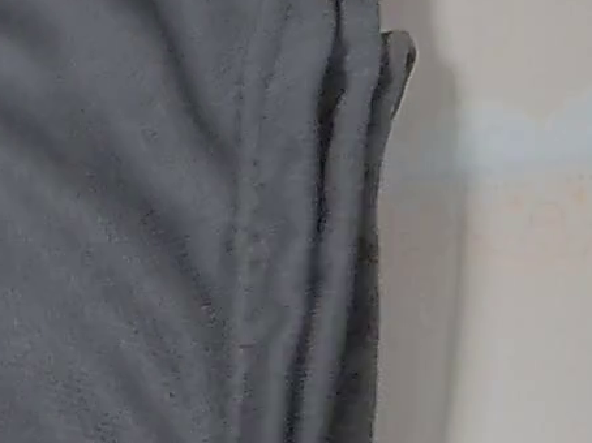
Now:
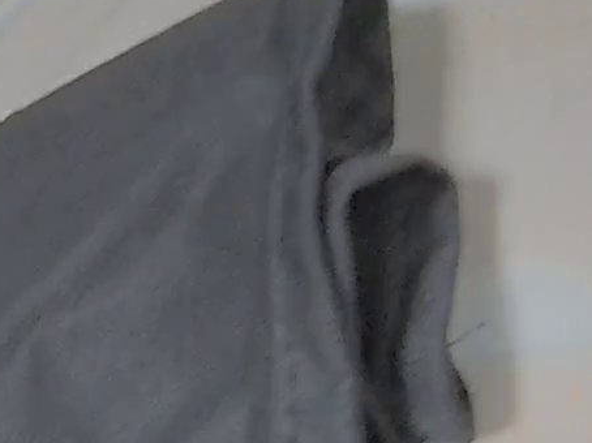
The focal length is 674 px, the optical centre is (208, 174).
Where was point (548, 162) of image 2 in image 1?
out of view
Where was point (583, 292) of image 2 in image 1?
out of view
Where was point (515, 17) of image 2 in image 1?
out of view
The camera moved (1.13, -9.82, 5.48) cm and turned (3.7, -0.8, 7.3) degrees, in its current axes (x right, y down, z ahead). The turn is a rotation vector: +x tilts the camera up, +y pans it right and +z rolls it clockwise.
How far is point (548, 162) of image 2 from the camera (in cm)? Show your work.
In image 1: out of view, so can't triangulate
Estimated depth: about 10.9 cm
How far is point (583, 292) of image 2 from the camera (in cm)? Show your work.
In image 1: out of view, so can't triangulate
Estimated depth: about 9.7 cm
